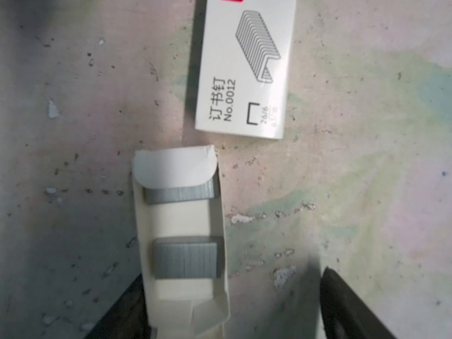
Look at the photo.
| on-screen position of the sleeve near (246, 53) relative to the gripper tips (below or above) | above |
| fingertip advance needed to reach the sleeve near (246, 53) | 2.3 centimetres |
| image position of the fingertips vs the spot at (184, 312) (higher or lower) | higher |
